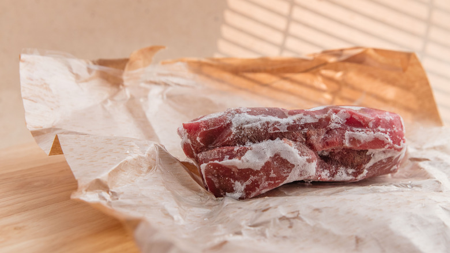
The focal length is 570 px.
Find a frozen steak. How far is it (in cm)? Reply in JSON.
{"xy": [291, 146], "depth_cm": 42.8}
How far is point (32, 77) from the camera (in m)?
0.530
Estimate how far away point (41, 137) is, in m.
0.479
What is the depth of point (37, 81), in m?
0.531
